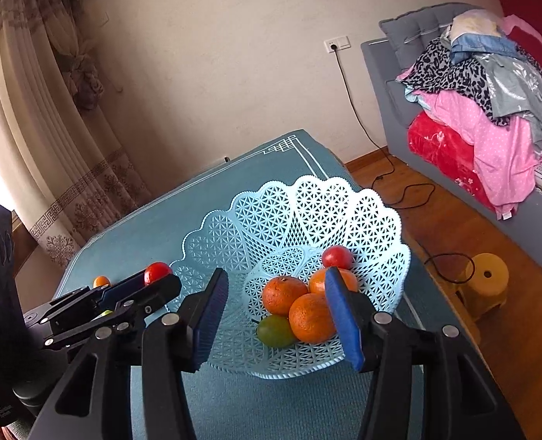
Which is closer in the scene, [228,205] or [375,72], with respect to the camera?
[228,205]

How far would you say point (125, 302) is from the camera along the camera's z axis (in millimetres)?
125

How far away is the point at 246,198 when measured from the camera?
11.17 inches

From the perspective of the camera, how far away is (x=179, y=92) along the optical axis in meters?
1.225

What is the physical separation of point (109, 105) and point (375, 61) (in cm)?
173.9

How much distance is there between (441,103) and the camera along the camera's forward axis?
884 mm

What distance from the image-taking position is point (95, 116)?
3.512ft

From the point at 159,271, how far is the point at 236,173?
37.6 cm

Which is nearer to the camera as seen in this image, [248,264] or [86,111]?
[248,264]

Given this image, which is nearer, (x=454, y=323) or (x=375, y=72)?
(x=454, y=323)

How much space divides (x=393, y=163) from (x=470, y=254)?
0.956m

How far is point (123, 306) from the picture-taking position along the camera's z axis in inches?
4.62

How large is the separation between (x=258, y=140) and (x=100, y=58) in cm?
124.9

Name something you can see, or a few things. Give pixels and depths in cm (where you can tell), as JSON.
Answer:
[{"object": "small red tomato", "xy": [337, 257], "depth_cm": 20.5}, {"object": "green tomato", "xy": [275, 331], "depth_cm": 16.7}, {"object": "yellow stool", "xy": [486, 282]}]

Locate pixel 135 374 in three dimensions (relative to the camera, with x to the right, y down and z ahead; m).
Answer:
(-0.162, 0.186, 0.206)

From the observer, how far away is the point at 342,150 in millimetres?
1593

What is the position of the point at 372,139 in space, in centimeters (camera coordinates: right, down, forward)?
(75.1, -59.0, 157.9)

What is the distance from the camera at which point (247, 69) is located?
4.017 ft
